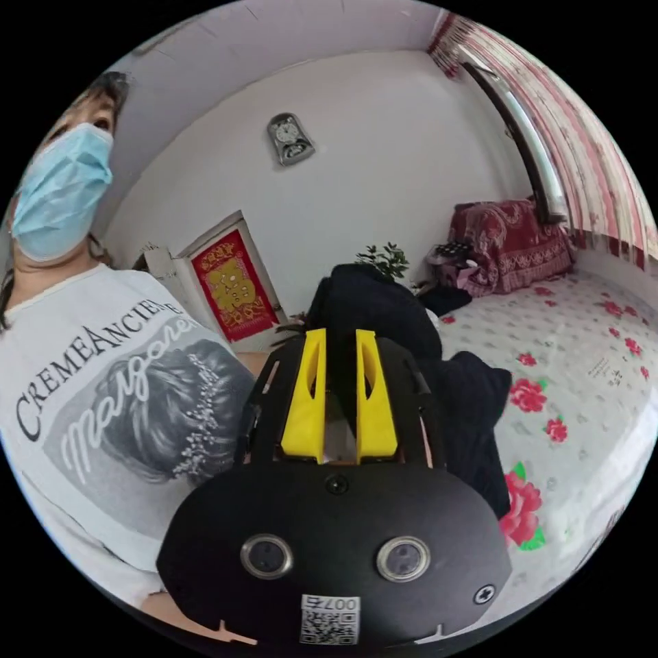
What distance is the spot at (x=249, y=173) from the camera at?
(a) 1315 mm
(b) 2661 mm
(a)
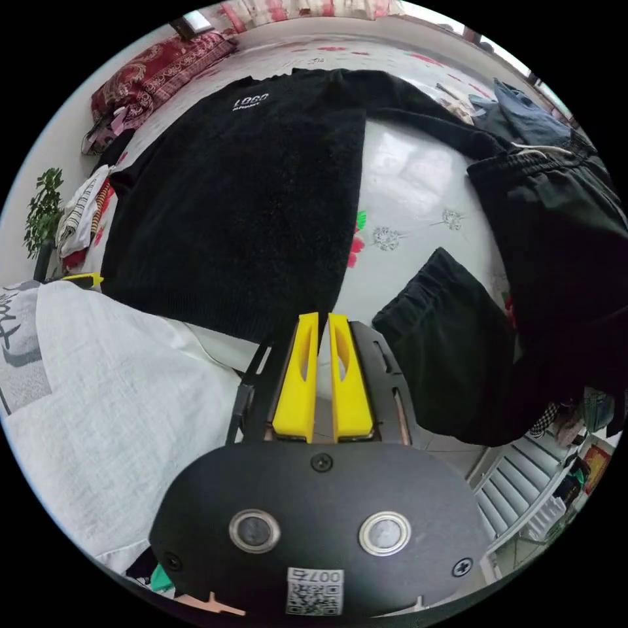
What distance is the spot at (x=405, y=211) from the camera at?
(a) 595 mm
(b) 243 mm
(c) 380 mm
(b)
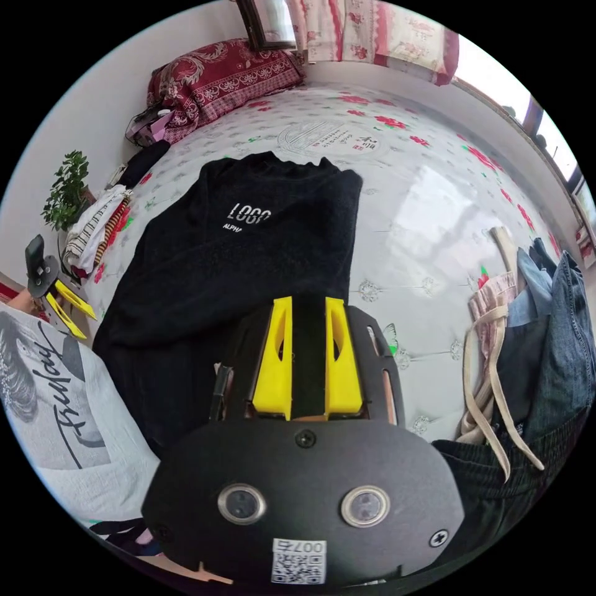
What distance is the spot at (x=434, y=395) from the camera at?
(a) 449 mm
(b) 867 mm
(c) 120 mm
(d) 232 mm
(d)
